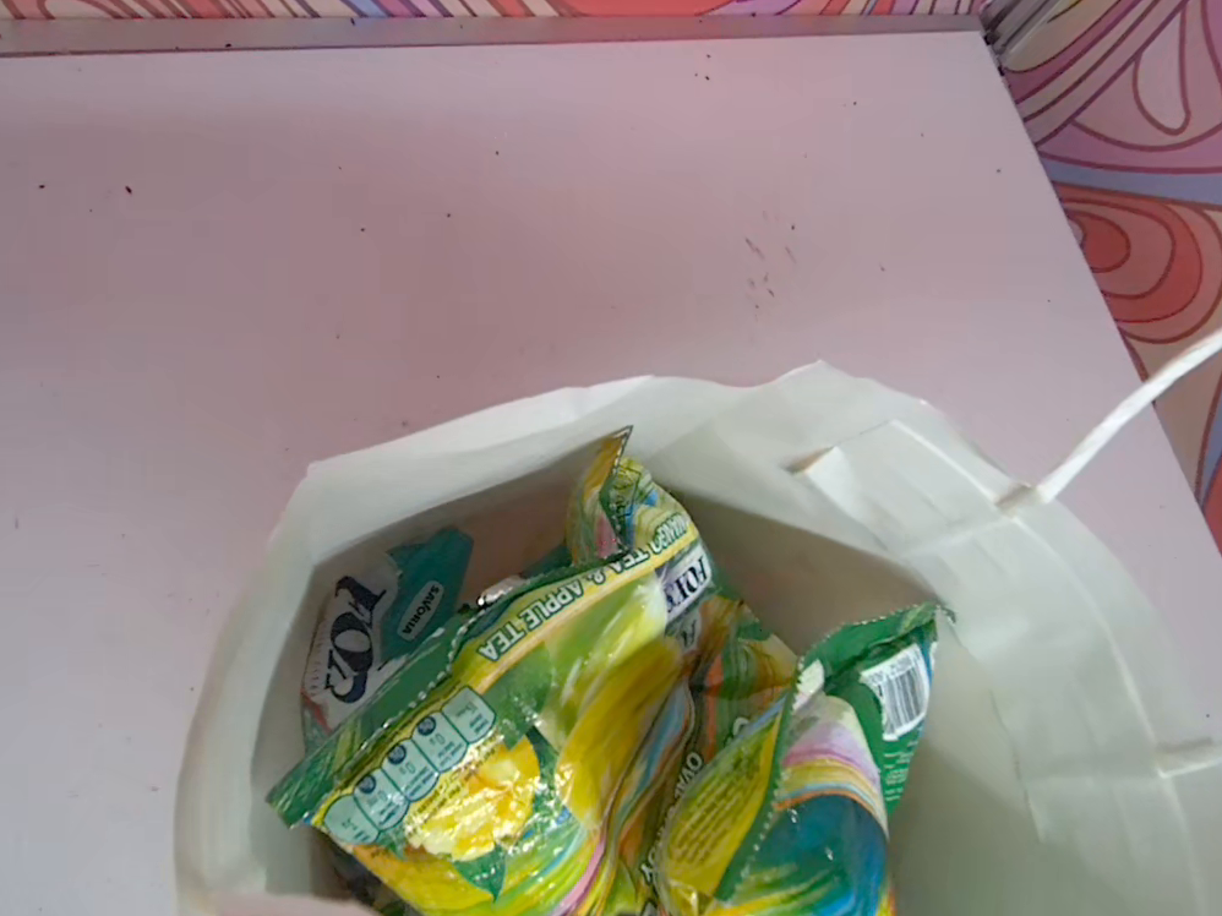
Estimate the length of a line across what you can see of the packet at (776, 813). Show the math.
Actual size ≈ 4.7 cm
Edges: (672, 805), (885, 823)
Size in pixels = √((885 − 672)² + (823 − 805)²) = 214 px
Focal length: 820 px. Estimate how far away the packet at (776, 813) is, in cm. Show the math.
Distance from the camera = focal length × actual size ÷ size in pixels = 820 × 4.7 ÷ 214 = 18.0 cm
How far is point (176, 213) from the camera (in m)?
0.42
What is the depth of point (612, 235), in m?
0.51
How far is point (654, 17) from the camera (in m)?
0.59
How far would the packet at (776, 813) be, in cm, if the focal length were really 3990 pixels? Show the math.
Distance from the camera = focal length × actual size ÷ size in pixels = 3990 × 4.7 ÷ 214 = 87.6 cm
